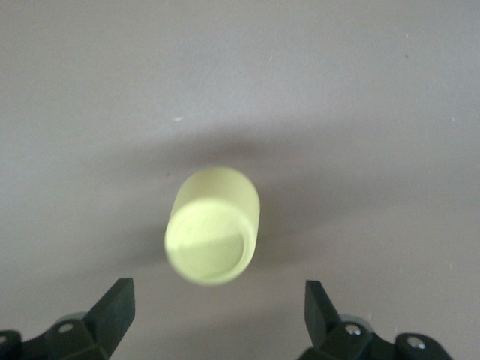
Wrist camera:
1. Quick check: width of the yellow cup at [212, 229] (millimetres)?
Probably around 56 mm.
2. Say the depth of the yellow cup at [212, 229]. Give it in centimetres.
17.6 cm from the camera.
